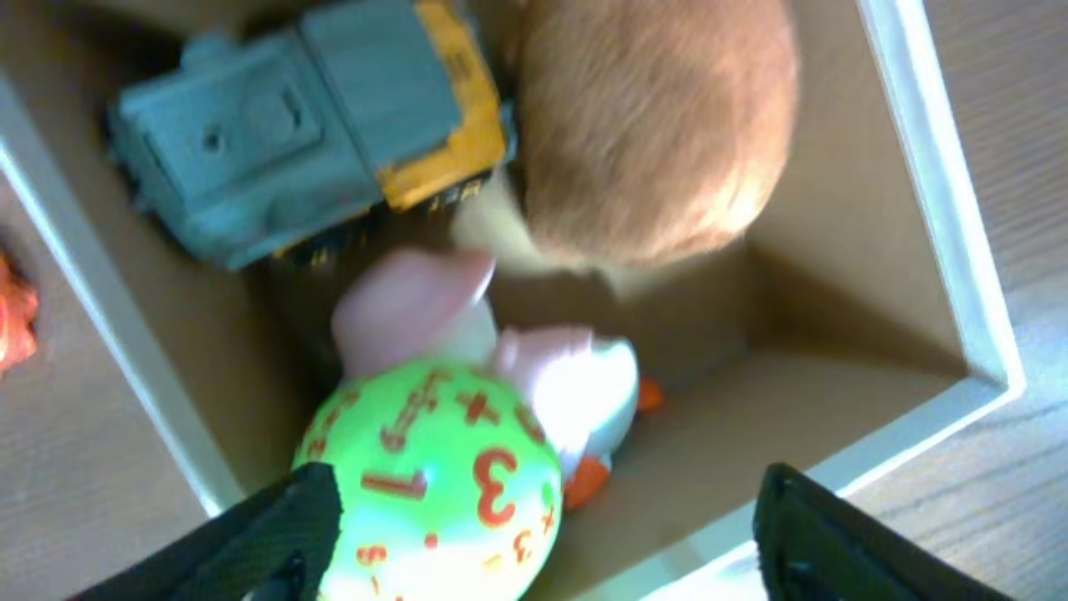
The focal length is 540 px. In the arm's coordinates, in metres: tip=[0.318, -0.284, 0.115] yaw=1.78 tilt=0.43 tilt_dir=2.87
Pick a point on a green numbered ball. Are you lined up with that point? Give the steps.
Green numbered ball: pixel (428, 436)
Where the gripper would land: (507, 441)
Error right in the picture ≈ -0.018 m
Error up in the picture ≈ 0.004 m
Picture right, in the arm's axes = (cos(yaw), sin(yaw)) = (cos(1.78), sin(1.78)) = (-0.208, 0.978)
Picture up, in the arm's axes = (-sin(yaw), cos(yaw)) = (-0.978, -0.208)
Move = error right × picture right + error up × picture up = -0.018 × (-0.208, 0.978) + 0.004 × (-0.978, -0.208) = (0.000, -0.018) m
Target = tip + move = (0.318, -0.284) + (0.000, -0.018) = (0.318, -0.302) m
Distance to move = √(0.000² + (-0.018)²) = 0.018 m
Lined up (within 0.02 m)? 0.018 < 0.02, so yes
